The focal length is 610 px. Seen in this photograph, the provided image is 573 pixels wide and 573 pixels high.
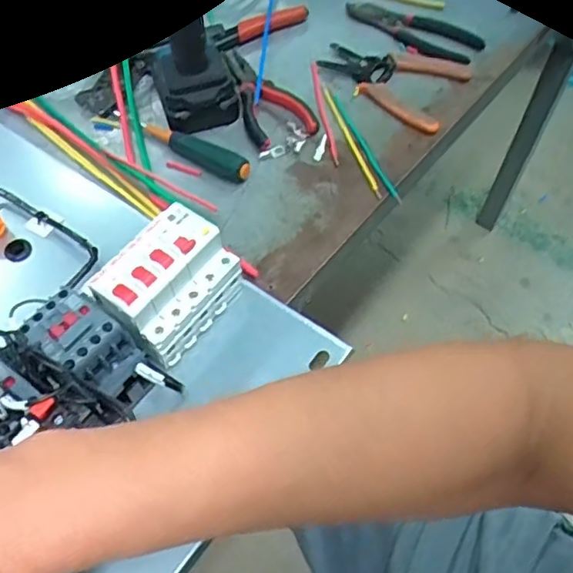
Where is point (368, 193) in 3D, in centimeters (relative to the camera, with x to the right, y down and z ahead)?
(7.6, -8.6, 56.5)

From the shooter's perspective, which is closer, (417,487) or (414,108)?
(417,487)

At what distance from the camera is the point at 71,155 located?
58.5 cm

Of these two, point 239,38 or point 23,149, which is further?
point 239,38

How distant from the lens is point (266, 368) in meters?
0.47

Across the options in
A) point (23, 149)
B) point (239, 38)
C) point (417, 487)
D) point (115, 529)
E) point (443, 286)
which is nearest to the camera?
point (115, 529)

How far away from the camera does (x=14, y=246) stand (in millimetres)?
514

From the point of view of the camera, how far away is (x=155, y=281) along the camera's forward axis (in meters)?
0.42

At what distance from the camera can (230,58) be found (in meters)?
0.66

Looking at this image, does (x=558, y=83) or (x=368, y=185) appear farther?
(x=558, y=83)

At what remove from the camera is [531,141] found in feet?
3.45

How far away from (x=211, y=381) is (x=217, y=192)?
7.39 inches

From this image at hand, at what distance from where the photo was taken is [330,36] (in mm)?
682

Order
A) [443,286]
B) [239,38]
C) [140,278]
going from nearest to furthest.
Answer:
1. [140,278]
2. [239,38]
3. [443,286]

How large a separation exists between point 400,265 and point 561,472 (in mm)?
1019

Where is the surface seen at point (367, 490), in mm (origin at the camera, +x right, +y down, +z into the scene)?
(36, 91, 274)

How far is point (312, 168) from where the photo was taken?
1.904ft

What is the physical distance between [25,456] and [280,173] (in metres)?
0.38

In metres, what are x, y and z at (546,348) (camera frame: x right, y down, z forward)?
(0.124, 0.029, 0.291)

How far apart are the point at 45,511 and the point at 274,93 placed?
1.536 feet

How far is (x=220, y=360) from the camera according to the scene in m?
0.47

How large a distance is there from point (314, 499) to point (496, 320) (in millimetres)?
1031

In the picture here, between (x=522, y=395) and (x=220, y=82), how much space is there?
41.5 centimetres
